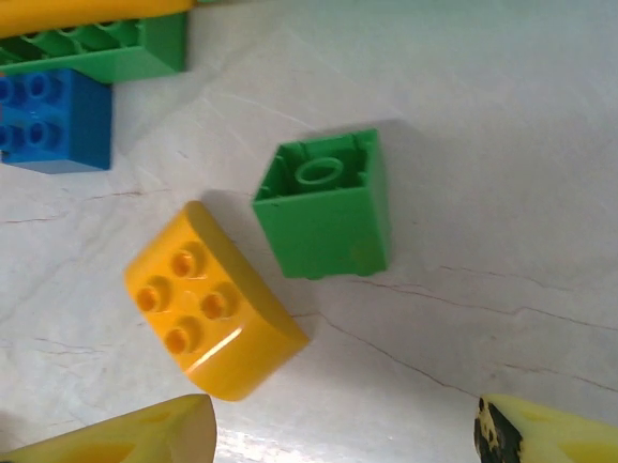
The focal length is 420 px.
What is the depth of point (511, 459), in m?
0.075
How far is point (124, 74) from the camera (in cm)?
15.0
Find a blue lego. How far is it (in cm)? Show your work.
Position in the image: (56, 122)
Opposite edges: (56, 71), (56, 172)
Size in pixels = 172 - 71 = 101 px
Real size ≈ 3.6 cm
Distance = focal length × real size / size in pixels = 420 × 3.6 / 101 = 15.0 cm
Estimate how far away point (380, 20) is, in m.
0.134
